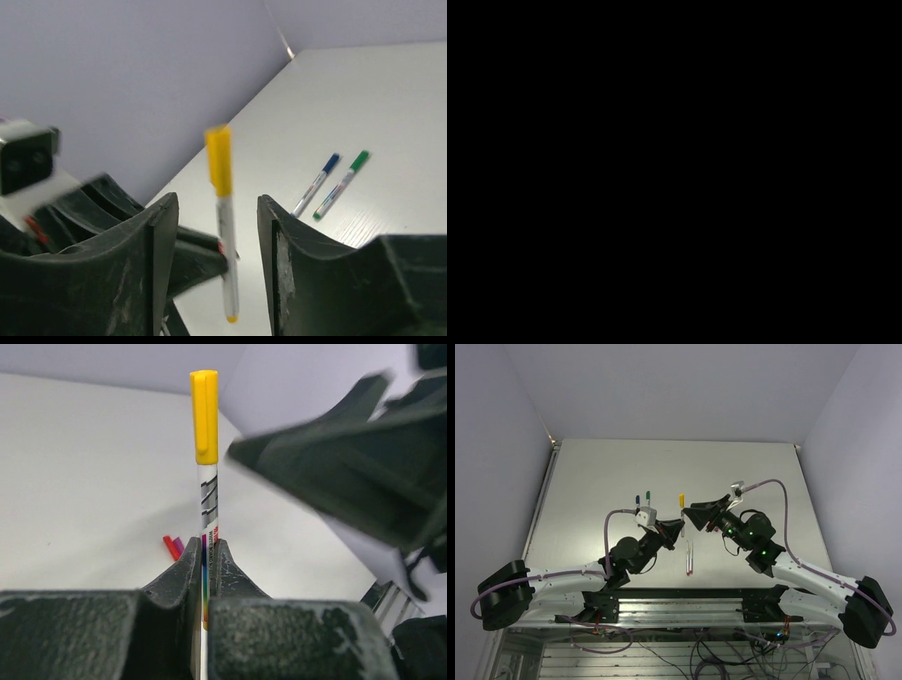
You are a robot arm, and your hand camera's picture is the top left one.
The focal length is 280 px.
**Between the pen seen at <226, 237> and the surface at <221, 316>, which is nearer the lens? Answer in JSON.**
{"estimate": "pen seen at <226, 237>"}

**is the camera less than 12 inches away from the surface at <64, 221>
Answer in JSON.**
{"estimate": true}

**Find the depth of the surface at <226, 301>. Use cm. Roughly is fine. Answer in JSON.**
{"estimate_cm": 19}

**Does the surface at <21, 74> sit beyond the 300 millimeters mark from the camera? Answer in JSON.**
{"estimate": true}

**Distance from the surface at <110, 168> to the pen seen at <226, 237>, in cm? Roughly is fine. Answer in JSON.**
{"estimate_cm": 62}

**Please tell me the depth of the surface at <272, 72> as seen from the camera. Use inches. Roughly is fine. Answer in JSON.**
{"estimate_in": 34}

